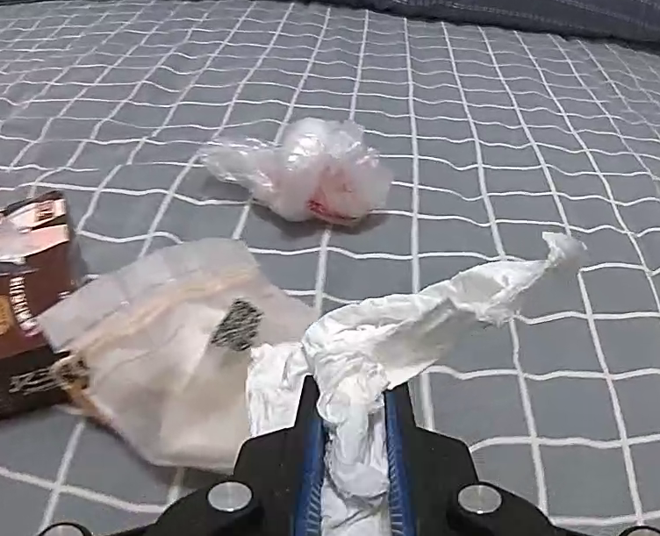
1. Work out how far the surface at [163, 425] is from the camera's viewpoint.
7.0in
2. I need the actual distance from the surface at [586, 292] to the surface at [56, 488], not the on-screen one.
11.0in
3. Tell me how far into the scene the surface at [279, 225] sits, measured from the camera.
12.0in
4. Need depth of the surface at [56, 488] from the camera.
7.2in
5. Would you say the surface at [586, 292] or the surface at [547, 480] is farther from the camera?
The surface at [586, 292]
